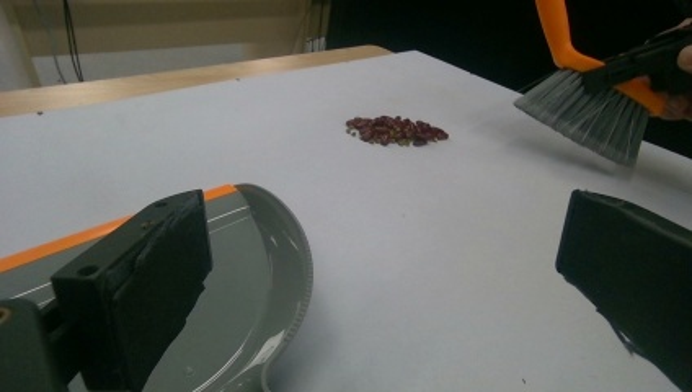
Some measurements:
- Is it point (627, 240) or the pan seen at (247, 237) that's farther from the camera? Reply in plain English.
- Of point (627, 240) and the pan seen at (247, 237), the more distant from the viewpoint is the pan seen at (247, 237).
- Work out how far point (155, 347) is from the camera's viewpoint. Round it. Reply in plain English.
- The depth of point (155, 347) is 7 centimeters.
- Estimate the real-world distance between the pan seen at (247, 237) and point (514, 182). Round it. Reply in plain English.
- The estimated distance from point (514, 182) to the pan seen at (247, 237) is 27 centimeters.
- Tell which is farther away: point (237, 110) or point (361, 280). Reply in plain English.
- Of point (237, 110) and point (361, 280), the camera is farther from point (237, 110).
